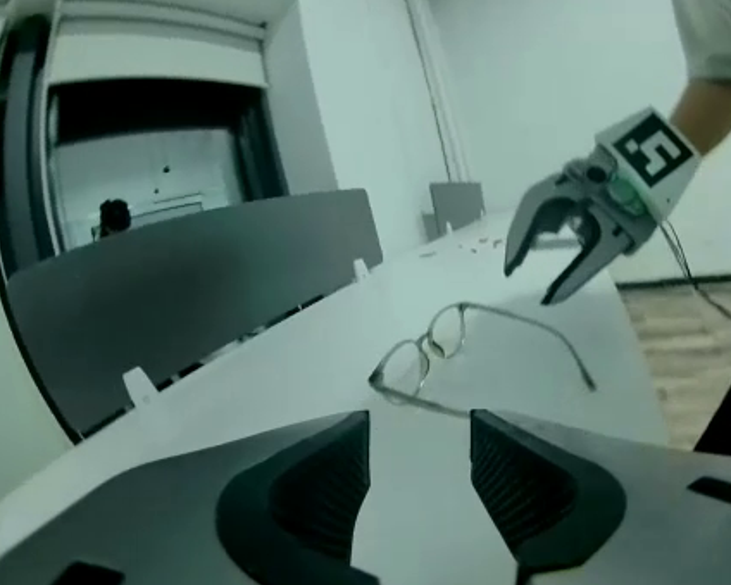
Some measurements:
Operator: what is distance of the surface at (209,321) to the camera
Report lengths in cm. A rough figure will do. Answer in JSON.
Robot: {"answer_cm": 46}
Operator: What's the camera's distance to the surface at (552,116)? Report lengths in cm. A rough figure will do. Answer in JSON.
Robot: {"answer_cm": 117}
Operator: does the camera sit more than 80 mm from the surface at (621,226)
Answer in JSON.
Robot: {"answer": true}
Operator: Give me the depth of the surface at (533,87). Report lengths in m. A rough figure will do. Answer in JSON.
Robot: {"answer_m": 1.16}
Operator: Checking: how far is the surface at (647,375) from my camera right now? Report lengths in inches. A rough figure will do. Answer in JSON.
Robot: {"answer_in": 5}
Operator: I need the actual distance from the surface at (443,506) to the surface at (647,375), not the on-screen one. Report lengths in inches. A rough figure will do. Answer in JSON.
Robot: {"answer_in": 7}
